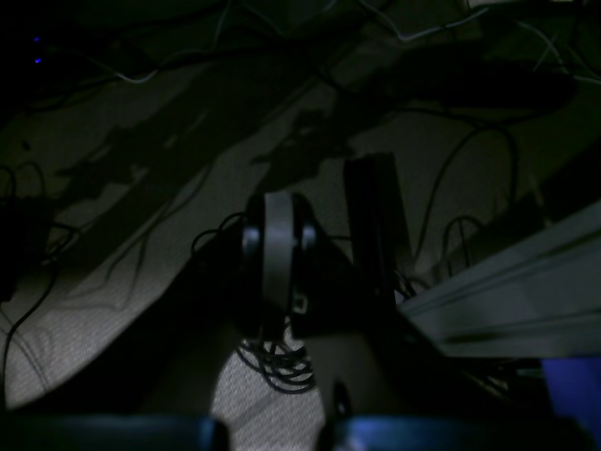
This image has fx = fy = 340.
- Please identify which of the spot at x=455, y=27 and the spot at x=28, y=377 is nearest the camera.
= spot at x=28, y=377
- What's the distance from my viewpoint to the spot at x=144, y=44? Give it in cm.
= 70.2
- Camera-to-spot at x=254, y=101 range? Give it in cm.
= 63.9
